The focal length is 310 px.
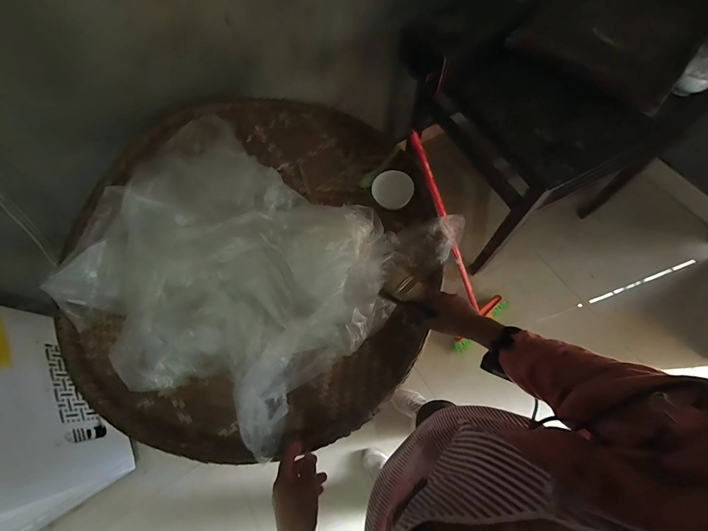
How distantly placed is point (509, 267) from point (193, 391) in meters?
1.718

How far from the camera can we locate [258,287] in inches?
26.65

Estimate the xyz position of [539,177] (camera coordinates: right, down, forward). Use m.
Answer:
(0.564, -0.269, 0.930)

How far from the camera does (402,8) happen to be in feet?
3.492

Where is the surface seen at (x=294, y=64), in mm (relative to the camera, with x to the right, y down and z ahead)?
(-196, -659, 1004)

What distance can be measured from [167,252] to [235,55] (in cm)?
61.3

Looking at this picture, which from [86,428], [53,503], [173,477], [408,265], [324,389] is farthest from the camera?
[173,477]

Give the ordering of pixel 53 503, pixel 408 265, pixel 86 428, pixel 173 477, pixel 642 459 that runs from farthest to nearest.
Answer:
pixel 173 477
pixel 86 428
pixel 53 503
pixel 408 265
pixel 642 459

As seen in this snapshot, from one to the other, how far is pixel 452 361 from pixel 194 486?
117.0 centimetres

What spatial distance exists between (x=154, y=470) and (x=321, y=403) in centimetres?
100.9

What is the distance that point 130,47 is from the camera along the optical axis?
2.439ft

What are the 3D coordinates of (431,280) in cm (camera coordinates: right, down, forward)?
(20.3, 3.9, 80.4)

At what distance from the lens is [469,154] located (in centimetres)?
122.0

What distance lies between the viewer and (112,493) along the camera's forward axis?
1134 millimetres

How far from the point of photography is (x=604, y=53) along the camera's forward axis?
39.06 inches

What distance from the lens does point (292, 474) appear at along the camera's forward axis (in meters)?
0.442

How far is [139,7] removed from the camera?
2.319ft

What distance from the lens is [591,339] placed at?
5.947ft

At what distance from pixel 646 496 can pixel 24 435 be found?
54.16 inches

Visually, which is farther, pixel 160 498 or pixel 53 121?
pixel 160 498

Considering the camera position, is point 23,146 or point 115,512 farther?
point 115,512

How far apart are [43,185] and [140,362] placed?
553 mm

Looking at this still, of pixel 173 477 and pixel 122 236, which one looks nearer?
pixel 122 236
